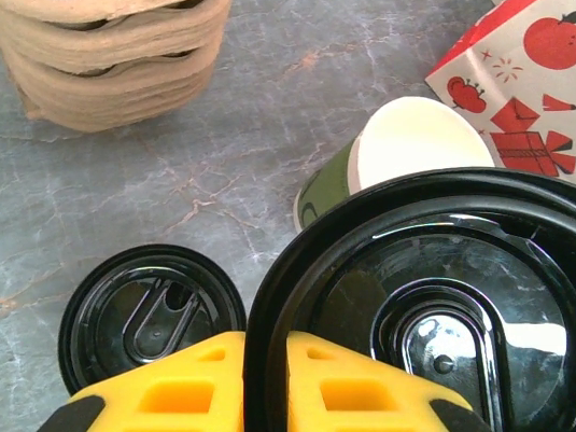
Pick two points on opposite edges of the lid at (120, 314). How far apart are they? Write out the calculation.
Real size ~ 8.2 cm
Endpoints: (60, 337), (225, 274)
Size in the image = sqrt((225 - 60)**2 + (337 - 274)**2) = 177 px
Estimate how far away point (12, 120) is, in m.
0.26
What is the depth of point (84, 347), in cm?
20.1
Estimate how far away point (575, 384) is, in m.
0.10
